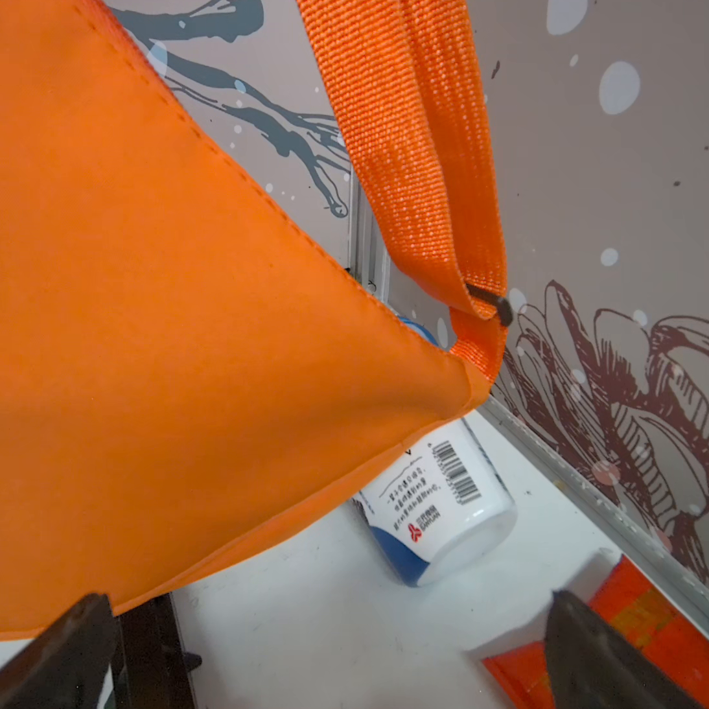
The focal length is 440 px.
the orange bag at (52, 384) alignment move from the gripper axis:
Left by 2.7 inches, up by 1.4 inches
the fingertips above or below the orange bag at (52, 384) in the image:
Below
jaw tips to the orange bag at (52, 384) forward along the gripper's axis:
1.2 inches
